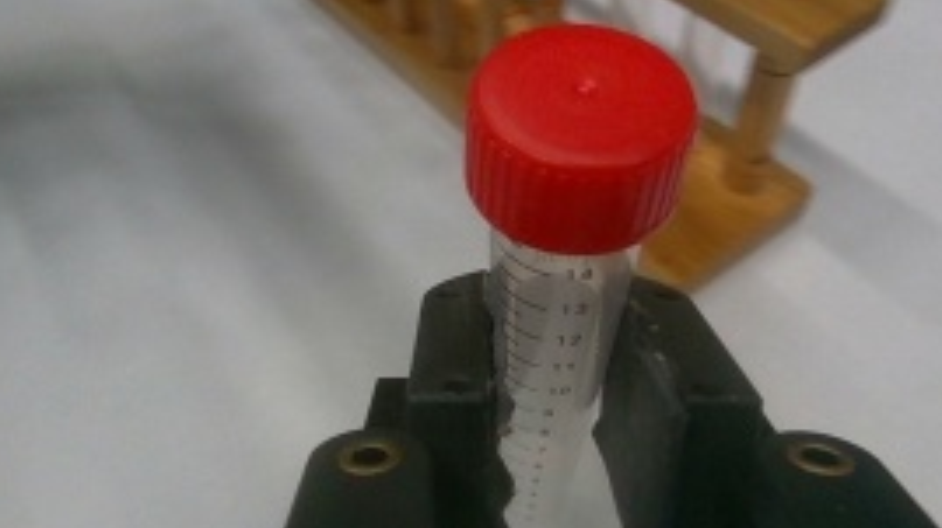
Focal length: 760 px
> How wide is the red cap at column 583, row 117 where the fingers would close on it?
Just about 0.6 inches.
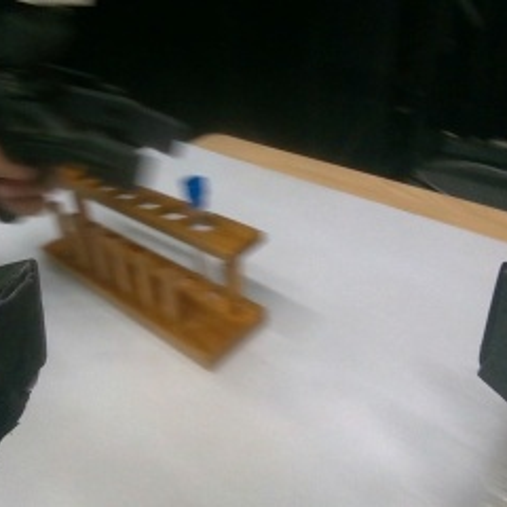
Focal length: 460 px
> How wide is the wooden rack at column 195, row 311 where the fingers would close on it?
Just about 3.9 inches.
